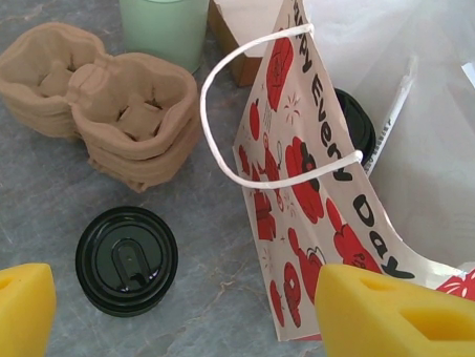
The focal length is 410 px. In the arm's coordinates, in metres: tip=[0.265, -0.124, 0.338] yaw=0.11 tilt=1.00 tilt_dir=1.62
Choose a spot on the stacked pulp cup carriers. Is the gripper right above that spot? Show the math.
Stacked pulp cup carriers: at (102, 103)
Going straight down, the gripper lands at: (160, 356)
Error right in the image ≈ -0.063 m
Error up in the image ≈ 0.214 m
Image right, in the arm's axes = (cos(yaw), sin(yaw)) = (cos(0.11), sin(0.11)) = (0.994, 0.110)
Image up, in the arm's axes = (-sin(yaw), cos(yaw)) = (-0.110, 0.994)
Move = error right × image right + error up × image up = -0.063 × (0.994, 0.110) + 0.214 × (-0.110, 0.994) = (-0.086, 0.206) m
New position = tip + move = (0.265, -0.124) + (-0.086, 0.206) = (0.179, 0.082) m
Length of the move = √((-0.086)² + 0.206²) = 0.223 m
Lined up (within 0.02 m)? 0.223 ≥ 0.02, so no
